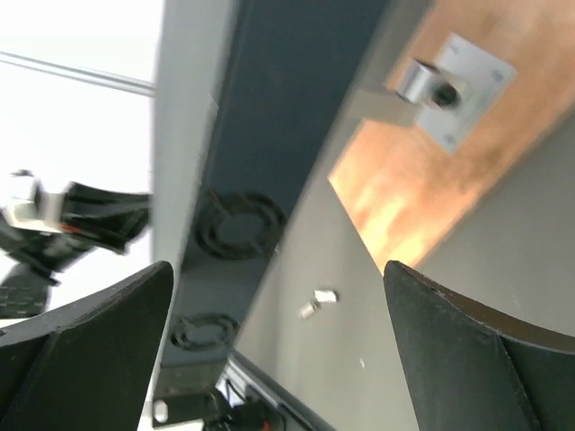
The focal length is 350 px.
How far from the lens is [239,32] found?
0.093 meters

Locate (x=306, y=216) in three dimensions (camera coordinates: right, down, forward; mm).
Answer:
(37, -3, 671)

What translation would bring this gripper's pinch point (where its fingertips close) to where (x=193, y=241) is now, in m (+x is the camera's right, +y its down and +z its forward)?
(-0.034, -0.011, -0.007)

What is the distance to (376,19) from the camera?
100mm

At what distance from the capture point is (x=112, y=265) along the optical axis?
0.918 m

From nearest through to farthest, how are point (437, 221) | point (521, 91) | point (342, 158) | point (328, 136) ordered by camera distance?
point (328, 136)
point (521, 91)
point (437, 221)
point (342, 158)

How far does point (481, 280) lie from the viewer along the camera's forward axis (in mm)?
355

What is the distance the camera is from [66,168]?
87.3 cm

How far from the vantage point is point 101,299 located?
0.098 m

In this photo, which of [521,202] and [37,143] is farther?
[37,143]

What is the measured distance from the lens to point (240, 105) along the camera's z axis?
0.351ft

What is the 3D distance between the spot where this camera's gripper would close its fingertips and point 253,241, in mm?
15

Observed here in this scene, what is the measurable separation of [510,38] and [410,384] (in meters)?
0.367

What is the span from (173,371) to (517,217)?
1.059 ft

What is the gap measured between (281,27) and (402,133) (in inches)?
15.59

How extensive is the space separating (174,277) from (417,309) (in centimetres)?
10.3

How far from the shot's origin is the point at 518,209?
1.077 ft

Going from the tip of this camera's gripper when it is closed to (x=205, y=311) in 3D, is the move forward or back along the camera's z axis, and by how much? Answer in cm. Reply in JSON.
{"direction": "forward", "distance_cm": 2.9}

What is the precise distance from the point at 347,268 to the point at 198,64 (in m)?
0.454

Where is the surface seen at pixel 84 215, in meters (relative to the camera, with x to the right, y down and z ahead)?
(-0.262, -0.003, 0.450)

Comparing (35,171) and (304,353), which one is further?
(35,171)

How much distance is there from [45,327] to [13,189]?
0.415 metres

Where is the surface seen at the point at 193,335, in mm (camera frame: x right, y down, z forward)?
(-51, 64, 191)

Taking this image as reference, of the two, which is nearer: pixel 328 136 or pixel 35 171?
pixel 328 136

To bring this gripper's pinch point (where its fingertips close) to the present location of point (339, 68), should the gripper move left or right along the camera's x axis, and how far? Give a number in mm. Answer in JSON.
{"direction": "right", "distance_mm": 20}

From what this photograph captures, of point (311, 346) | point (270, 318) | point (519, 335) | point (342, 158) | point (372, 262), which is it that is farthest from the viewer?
point (270, 318)

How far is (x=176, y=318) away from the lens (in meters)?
0.176
